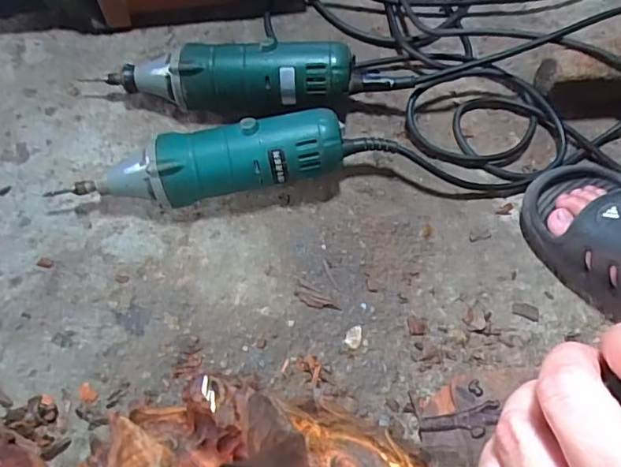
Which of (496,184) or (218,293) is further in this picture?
(496,184)

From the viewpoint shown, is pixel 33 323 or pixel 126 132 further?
pixel 126 132

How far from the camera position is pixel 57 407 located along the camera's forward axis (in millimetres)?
368

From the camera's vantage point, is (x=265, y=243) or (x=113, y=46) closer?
(x=265, y=243)

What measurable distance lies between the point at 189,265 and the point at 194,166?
0.260ft

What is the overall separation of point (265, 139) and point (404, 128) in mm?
146

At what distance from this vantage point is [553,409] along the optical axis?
151 mm

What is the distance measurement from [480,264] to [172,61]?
0.303 m

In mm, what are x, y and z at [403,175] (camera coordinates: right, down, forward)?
(80, -50, 461)

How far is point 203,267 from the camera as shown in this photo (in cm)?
41.9

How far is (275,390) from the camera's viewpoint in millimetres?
382

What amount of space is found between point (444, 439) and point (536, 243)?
18.1 cm

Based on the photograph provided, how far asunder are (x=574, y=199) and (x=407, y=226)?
13.4 centimetres

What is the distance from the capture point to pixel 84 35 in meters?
0.506

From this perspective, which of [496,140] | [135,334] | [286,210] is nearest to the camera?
[135,334]

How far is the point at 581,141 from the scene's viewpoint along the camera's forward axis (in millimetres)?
483

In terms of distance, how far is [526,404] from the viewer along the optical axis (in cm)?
17.3

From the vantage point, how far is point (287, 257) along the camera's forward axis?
42.5 centimetres

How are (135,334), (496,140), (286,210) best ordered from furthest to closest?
(496,140) → (286,210) → (135,334)

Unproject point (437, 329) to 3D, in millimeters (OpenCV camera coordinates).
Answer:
(98, 74, 409)

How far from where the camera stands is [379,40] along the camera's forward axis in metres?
0.522

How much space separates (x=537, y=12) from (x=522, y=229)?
0.254m

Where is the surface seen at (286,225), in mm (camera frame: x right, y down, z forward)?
(-20, -7, 436)
